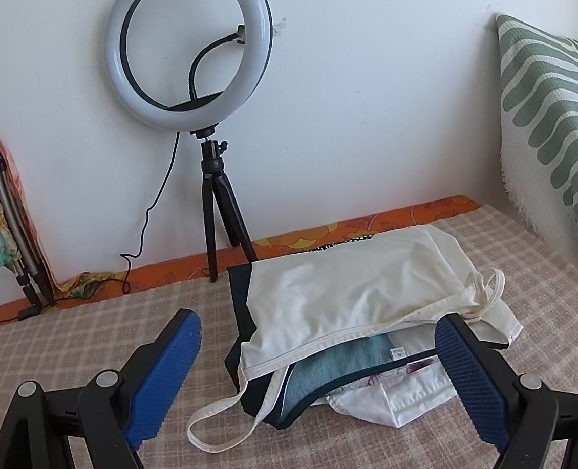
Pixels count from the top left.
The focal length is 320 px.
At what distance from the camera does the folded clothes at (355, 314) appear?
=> Roughly 28.1 cm from the viewpoint.
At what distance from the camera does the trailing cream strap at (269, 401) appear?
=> Roughly 23.8 cm from the viewpoint.
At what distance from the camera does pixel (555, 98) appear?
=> Roughly 37.1 cm from the viewpoint.
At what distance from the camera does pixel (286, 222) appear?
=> Roughly 56.9 cm from the viewpoint.
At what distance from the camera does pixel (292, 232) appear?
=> Roughly 57.7 cm from the viewpoint.
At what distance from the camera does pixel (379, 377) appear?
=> Roughly 24.9 cm from the viewpoint.
